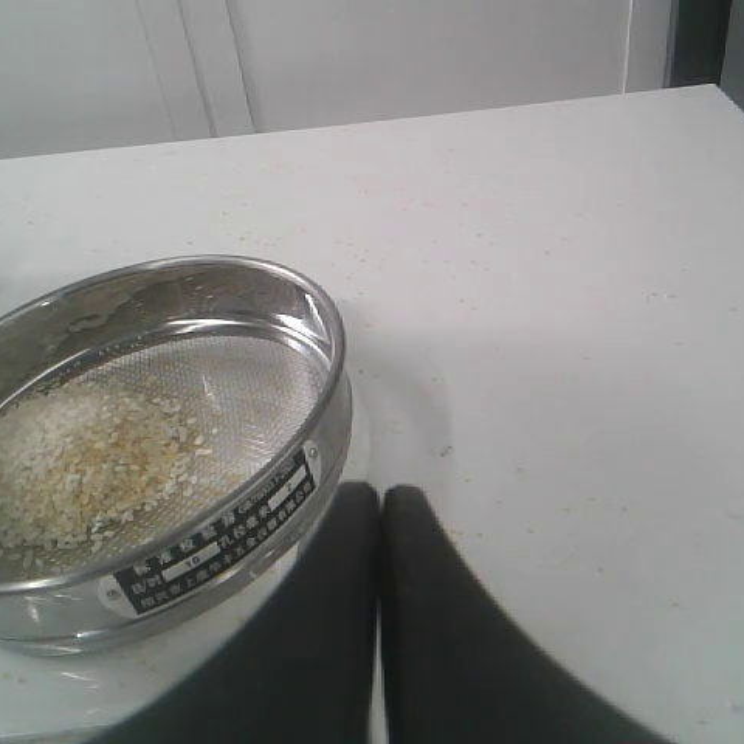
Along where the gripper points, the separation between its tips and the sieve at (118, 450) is 20.5 cm.
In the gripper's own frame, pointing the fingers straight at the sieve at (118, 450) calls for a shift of 11.4 cm to the left and 9.4 cm down.
